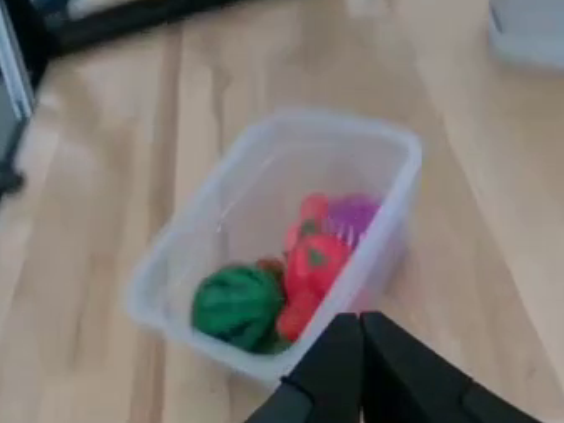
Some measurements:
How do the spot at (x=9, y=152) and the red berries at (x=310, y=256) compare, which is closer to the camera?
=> red berries at (x=310, y=256)
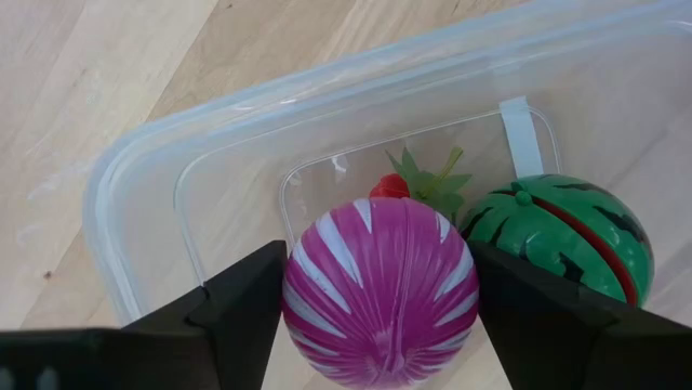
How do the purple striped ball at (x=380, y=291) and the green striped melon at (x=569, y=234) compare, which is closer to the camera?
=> purple striped ball
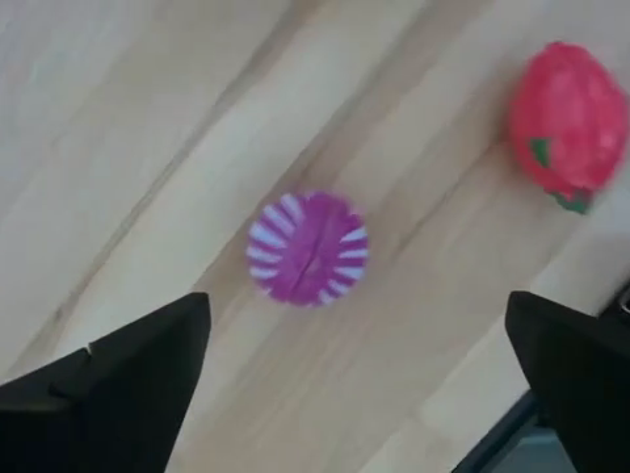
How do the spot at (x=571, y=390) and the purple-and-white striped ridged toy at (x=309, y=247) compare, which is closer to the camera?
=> spot at (x=571, y=390)
